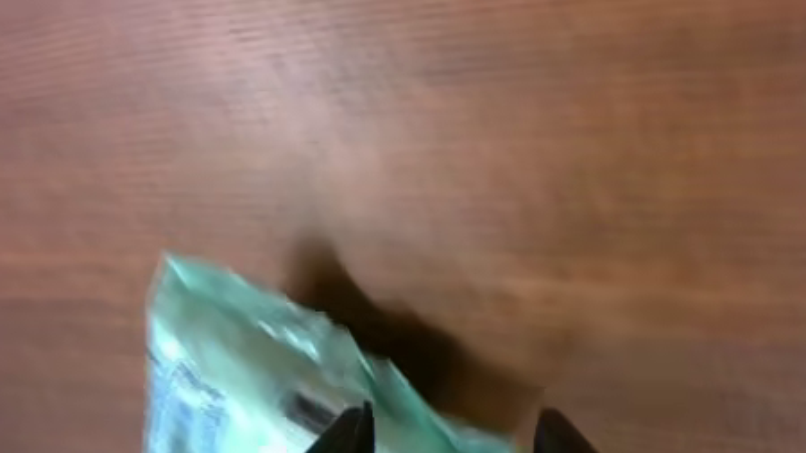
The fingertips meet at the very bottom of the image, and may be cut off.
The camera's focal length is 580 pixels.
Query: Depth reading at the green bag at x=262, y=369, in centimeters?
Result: 11.2 centimetres
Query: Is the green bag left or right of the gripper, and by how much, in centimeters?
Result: Left 3.7 centimetres
